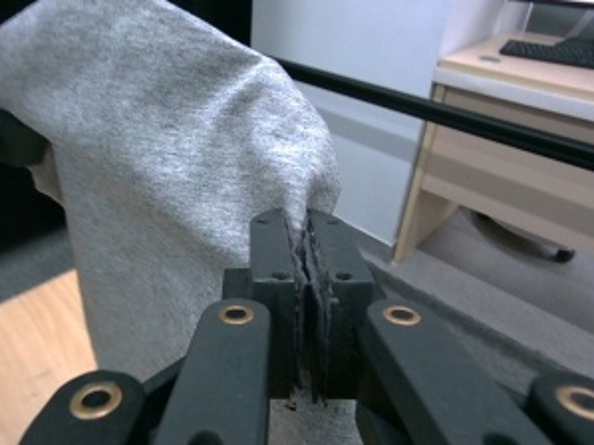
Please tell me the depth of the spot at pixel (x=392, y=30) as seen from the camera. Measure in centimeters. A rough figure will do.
128 centimeters
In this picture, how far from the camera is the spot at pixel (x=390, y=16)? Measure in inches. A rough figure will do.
50 inches
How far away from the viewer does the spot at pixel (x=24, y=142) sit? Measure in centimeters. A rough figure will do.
18 centimeters
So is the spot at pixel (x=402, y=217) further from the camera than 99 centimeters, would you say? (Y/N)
Y
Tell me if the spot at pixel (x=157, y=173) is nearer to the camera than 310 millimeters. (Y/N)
Y
